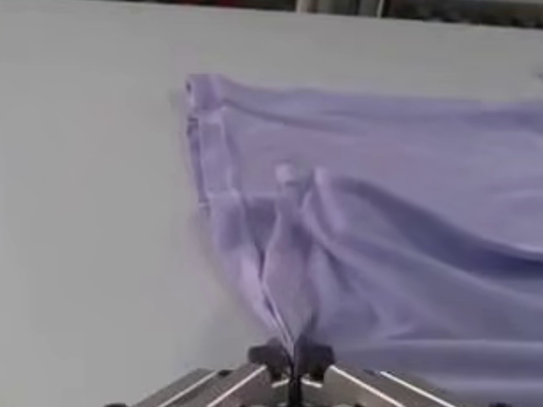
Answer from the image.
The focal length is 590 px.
pixel (172, 204) further from lens than pixel (349, 69)
[A] Yes
[B] No
Answer: B
Of pixel (365, 71) and pixel (11, 94), which has the smaller depth?
[A] pixel (365, 71)
[B] pixel (11, 94)
Answer: B
Along the viewing direction, how far away is pixel (418, 285)?
[A] 280 mm
[B] 497 mm
Answer: A
Can you estimate how far pixel (172, 204) is from pixel (365, 71)?
[A] 506 mm
[B] 258 mm
[C] 994 mm
Answer: B
How far off is pixel (262, 2) from whoever took this picture?
[A] 2146 mm
[B] 1284 mm
[C] 3587 mm
[D] 768 mm
Answer: B
What's the z-distance of pixel (533, 358) from the camera?
[A] 257 mm
[B] 846 mm
[C] 467 mm
[D] 1534 mm
Answer: A
